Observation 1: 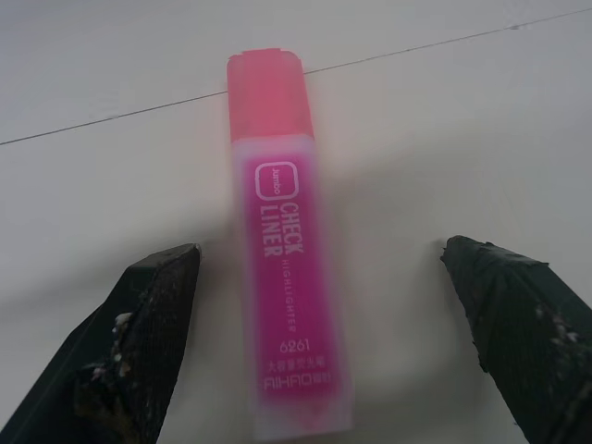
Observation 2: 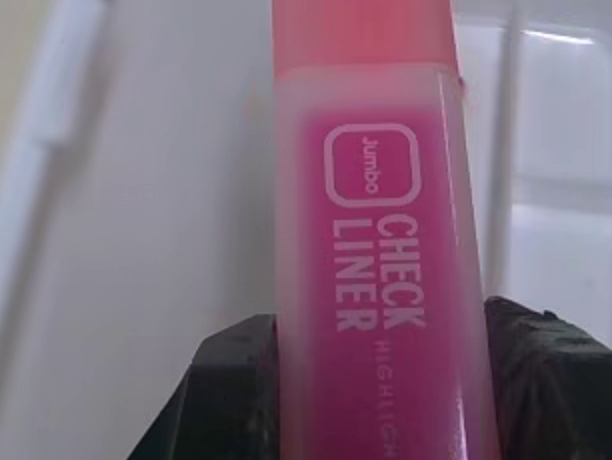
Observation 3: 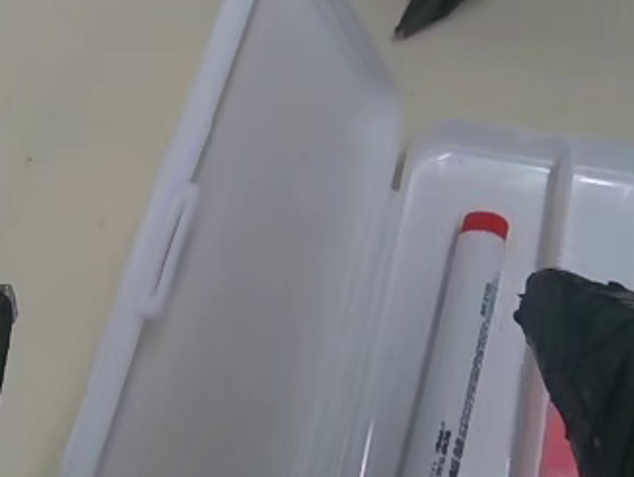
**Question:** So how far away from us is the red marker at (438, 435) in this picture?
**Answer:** 20.0 cm

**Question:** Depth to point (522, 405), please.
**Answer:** 21.0 cm

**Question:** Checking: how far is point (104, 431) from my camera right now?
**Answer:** 11.0 cm

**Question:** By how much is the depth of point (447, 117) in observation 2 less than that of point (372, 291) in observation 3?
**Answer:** 12.7 cm

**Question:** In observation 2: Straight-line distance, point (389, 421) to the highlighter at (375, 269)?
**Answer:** 1.6 cm

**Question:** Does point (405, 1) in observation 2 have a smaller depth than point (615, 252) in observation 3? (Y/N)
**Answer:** Y

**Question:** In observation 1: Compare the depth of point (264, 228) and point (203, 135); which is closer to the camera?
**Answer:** point (264, 228)

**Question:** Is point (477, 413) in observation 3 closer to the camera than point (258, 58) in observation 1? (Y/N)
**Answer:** N

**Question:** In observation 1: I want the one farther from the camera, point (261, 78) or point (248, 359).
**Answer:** point (261, 78)

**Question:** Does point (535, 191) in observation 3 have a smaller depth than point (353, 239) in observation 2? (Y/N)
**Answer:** N

